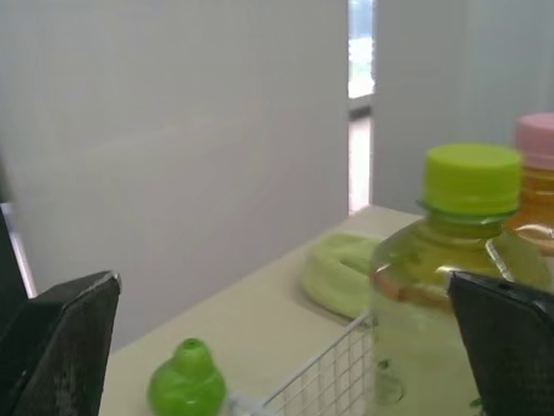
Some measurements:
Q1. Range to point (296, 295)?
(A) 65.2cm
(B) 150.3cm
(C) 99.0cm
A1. (A)

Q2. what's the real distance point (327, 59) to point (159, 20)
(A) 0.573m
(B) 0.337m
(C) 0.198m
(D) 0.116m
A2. (B)

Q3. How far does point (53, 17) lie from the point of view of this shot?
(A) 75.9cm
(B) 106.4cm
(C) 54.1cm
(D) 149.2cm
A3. (C)

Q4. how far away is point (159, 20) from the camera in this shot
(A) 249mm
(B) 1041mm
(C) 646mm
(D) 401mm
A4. (C)

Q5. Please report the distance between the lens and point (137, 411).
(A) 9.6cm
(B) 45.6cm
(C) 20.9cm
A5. (B)

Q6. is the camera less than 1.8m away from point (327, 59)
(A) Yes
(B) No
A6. (A)

